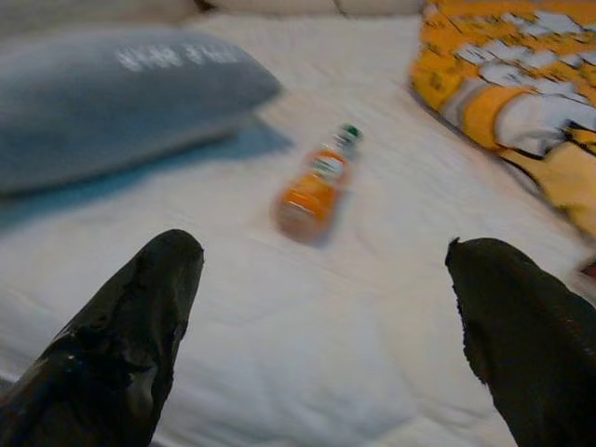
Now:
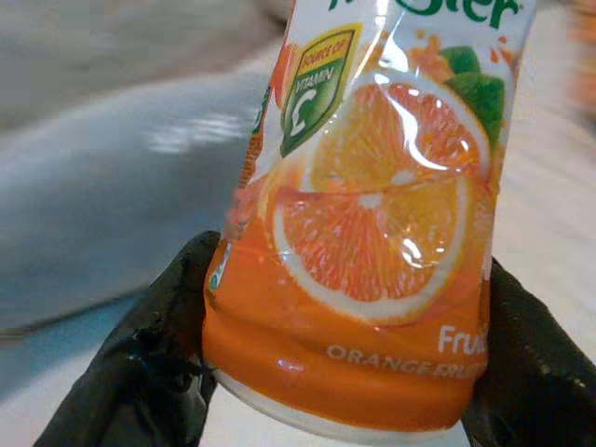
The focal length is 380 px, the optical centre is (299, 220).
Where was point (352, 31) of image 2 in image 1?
out of view
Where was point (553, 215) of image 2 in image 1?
[380, 138]
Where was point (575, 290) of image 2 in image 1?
[381, 170]
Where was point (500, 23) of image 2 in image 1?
out of view
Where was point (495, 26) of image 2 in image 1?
out of view
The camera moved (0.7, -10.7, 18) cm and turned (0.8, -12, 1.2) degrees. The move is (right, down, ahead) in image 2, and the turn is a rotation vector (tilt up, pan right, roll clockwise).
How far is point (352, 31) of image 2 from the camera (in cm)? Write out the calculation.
Match in image 1: out of view, so can't triangulate
Depth ≈ 6.7 cm
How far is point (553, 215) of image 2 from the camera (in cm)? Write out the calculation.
Match in image 1: (380, 138)
Lens distortion: small
Without the rotation = (380, 138) rotated by (-0.8, 12, -1.2) degrees = (466, 135)
Parallax in x = 466 - 553 = -87 px
Pixels from centre = 466 - 299 = 167 px
Depth = (focal length × move right - pixels from centre × move ahead) / parallax = (380 × 0.7 - 167 × 18) / (-87) = (266 - 3006) / (-87) = -2740 / (-87) = 31.5 cm
